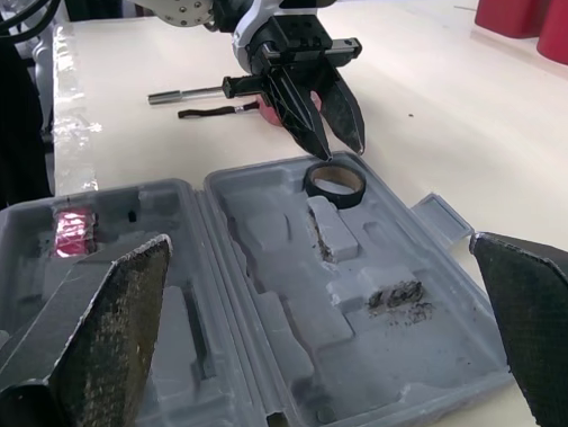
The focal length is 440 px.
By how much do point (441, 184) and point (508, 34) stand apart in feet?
1.449

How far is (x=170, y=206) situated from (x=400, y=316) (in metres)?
0.161

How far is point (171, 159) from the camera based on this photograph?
0.367 metres

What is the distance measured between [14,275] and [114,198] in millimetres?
72

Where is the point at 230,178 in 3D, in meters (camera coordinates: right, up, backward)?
(-0.038, 0.024, -0.308)

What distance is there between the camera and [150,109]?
0.444m

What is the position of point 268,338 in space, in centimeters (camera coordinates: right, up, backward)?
(-0.8, -6.0, -20.9)

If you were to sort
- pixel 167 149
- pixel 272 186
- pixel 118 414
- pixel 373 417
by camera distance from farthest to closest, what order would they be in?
pixel 167 149 → pixel 272 186 → pixel 373 417 → pixel 118 414

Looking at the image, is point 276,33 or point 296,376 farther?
point 276,33

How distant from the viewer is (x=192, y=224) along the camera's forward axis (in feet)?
0.875

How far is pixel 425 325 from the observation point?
0.224 m

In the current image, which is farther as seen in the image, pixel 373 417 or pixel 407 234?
pixel 407 234

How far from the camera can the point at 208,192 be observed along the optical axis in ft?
0.951

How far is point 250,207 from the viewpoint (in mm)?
301

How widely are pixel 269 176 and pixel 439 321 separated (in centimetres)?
15.2

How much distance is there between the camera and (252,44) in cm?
30.0

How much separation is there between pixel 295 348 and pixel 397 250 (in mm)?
101

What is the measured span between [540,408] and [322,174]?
9.73 inches

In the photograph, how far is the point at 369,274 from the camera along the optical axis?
241mm

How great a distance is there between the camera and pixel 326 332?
0.717ft

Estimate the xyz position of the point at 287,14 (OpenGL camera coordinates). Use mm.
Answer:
(2, 130, -289)

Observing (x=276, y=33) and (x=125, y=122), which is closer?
(x=276, y=33)

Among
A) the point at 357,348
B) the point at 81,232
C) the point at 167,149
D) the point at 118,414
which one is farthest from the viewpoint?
the point at 167,149
